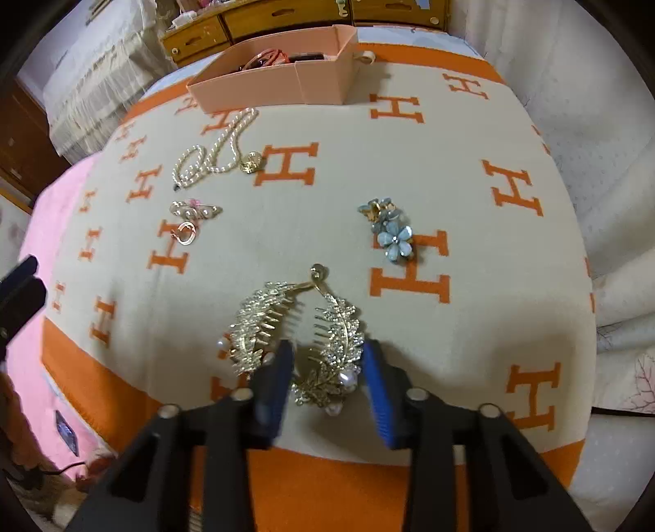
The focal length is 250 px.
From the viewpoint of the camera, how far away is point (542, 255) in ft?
0.407

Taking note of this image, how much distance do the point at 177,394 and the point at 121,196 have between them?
0.776 feet

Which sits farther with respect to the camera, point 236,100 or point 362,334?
point 236,100

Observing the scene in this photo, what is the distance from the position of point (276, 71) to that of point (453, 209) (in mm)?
186

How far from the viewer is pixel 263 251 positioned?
0.500 ft

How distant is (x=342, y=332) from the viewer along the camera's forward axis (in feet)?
0.424

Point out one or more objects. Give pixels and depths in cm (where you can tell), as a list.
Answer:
- pearl necklace (213, 151)
- ring (180, 239)
- H-patterned blanket (470, 172): 14.8 cm
- blue flower brooch (390, 231): 12.9 cm
- gold leaf-shaped hair comb (303, 332): 13.4 cm
- gold pendant (251, 163): 17.6 cm

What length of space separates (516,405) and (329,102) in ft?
0.893

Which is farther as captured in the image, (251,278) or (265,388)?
(251,278)

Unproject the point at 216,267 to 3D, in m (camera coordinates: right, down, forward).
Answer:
(-0.075, -0.009, 0.155)

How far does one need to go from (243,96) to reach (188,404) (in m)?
0.273

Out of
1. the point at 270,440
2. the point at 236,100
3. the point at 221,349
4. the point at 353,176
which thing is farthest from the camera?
the point at 236,100

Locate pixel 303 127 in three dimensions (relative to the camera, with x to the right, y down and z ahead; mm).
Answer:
(-21, -129, 182)

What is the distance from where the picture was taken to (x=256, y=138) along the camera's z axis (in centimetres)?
18.7

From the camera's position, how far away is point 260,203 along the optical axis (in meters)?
0.164

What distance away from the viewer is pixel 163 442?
5.0 centimetres

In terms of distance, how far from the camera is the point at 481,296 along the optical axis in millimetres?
125

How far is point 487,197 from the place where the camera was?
141 mm
